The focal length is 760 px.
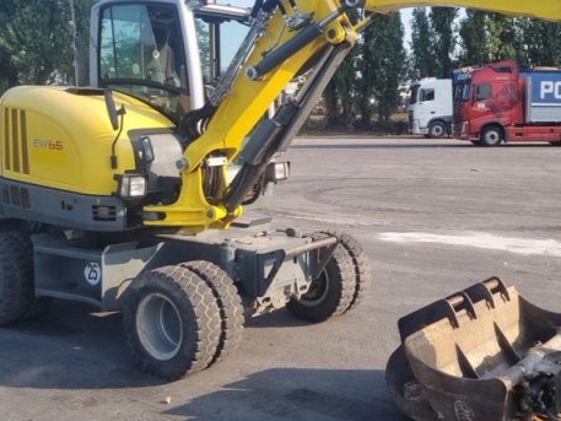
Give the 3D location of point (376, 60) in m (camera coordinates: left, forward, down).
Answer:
(-5.56, 43.64, -8.70)

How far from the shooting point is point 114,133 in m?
6.29

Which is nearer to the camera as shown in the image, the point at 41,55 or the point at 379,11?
the point at 379,11

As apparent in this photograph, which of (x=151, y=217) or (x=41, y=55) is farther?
(x=41, y=55)

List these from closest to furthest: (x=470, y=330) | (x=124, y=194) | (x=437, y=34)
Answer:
(x=470, y=330)
(x=124, y=194)
(x=437, y=34)

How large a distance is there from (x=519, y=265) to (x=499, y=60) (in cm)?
3473

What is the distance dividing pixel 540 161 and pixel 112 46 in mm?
20146

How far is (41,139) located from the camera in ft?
22.1

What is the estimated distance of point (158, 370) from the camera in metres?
5.71

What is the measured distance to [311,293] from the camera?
7.14m

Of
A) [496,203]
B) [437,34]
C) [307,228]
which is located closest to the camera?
[307,228]

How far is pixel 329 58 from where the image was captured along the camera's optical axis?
5.66m

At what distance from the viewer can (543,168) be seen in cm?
2176

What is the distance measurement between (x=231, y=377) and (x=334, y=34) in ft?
8.65

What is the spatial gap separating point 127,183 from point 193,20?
149 cm

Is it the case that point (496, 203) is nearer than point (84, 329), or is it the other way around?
point (84, 329)

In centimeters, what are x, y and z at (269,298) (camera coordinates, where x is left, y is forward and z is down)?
(8, 622, 71)

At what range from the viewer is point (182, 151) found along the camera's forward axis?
6430 millimetres

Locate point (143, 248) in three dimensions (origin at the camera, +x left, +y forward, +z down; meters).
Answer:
(1.14, 6.49, 0.31)

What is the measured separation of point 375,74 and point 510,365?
40.2 metres

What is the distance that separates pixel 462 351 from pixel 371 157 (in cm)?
2168

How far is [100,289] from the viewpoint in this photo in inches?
248

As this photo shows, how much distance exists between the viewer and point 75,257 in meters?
6.49
